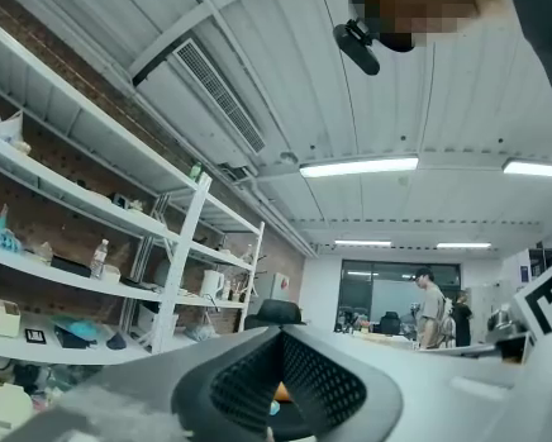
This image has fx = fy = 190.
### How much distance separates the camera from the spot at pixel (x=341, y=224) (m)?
3.679

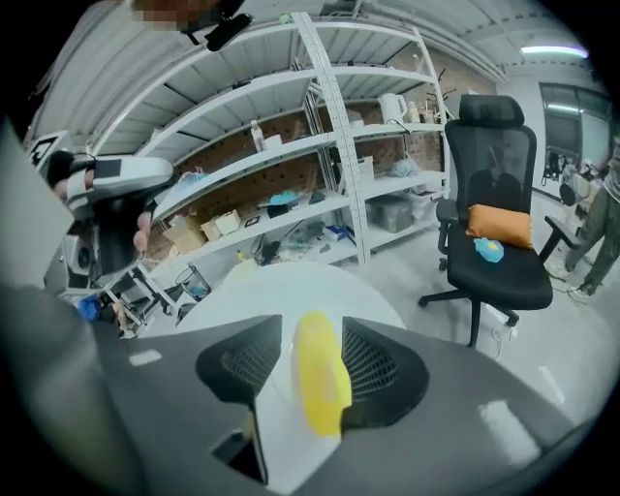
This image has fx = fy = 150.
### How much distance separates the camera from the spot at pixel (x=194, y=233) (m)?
0.912

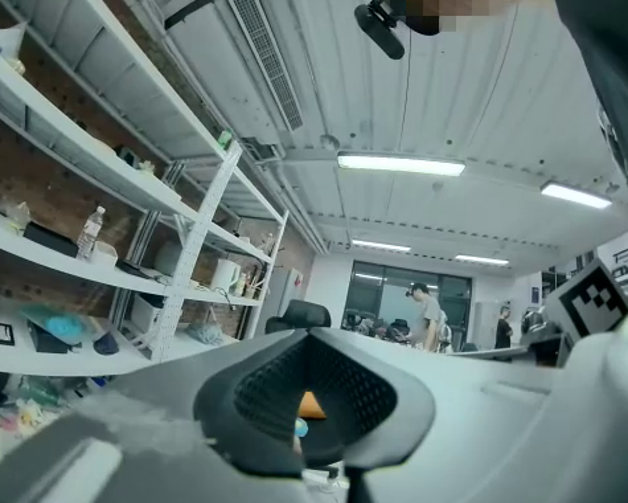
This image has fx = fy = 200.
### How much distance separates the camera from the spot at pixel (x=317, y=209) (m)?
3.742

